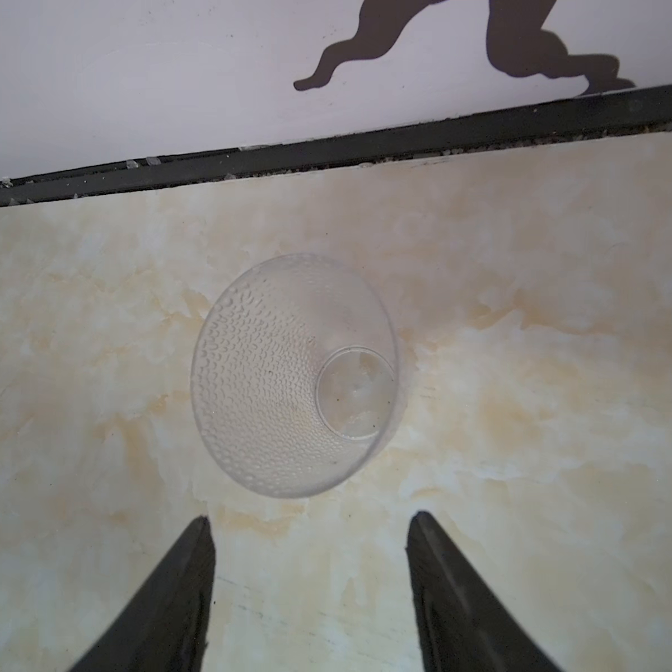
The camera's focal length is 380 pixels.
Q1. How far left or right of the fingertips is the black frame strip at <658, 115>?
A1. Right 7.7 inches.

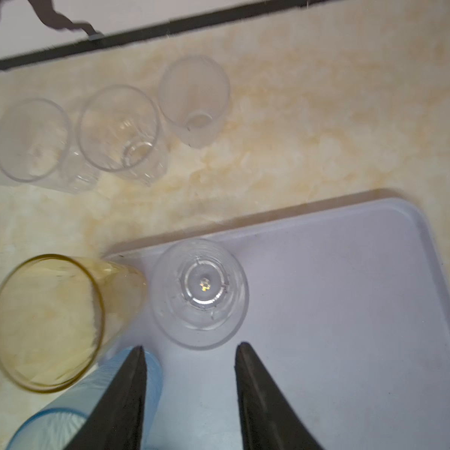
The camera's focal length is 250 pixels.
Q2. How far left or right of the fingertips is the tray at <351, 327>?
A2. Right 6.9 inches.

